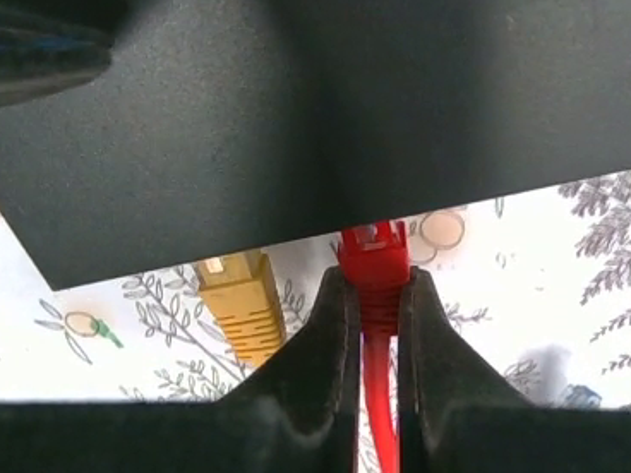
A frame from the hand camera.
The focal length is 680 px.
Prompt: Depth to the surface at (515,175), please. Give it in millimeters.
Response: 104 mm

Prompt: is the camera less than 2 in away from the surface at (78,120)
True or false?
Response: False

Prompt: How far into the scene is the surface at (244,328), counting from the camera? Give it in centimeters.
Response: 14.2 cm

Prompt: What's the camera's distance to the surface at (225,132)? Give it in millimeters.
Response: 104 mm

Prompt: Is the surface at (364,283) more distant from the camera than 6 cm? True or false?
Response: True

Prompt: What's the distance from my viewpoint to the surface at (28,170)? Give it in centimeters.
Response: 11.1 cm

